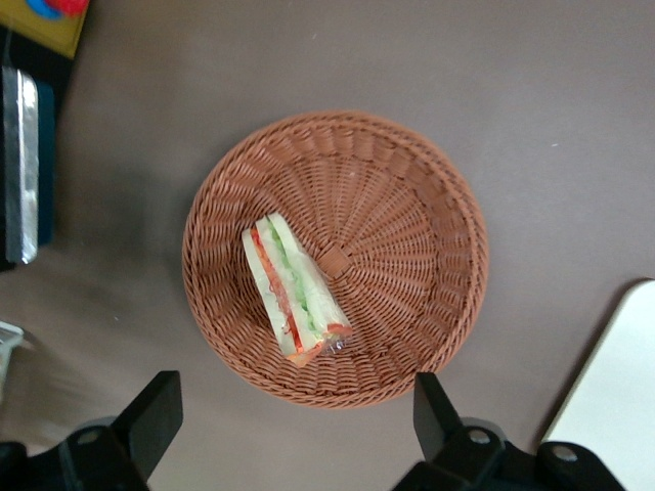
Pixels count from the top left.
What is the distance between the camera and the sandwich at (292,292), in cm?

approximately 34.5 cm

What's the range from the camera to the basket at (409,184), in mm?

approximately 401 mm

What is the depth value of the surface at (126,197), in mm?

approximately 430 mm

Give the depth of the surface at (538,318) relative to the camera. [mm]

approximately 437 mm

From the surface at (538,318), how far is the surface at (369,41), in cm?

approximately 34.4 cm

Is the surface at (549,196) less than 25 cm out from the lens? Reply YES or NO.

NO

